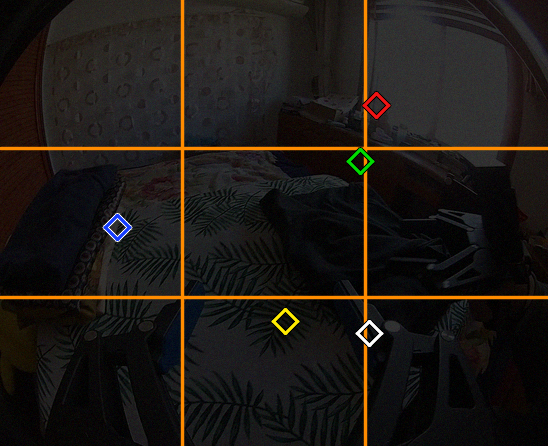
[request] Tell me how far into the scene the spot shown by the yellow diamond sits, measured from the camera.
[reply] 20.4 cm
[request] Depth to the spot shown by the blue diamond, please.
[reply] 28.1 cm
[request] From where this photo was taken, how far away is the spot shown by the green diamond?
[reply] 133.7 cm
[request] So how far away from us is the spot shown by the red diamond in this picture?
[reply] 147.1 cm
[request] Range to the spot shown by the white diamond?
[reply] 7.0 cm
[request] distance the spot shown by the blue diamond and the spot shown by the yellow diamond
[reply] 29.0 cm
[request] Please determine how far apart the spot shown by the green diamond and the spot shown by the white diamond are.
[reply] 149.7 cm
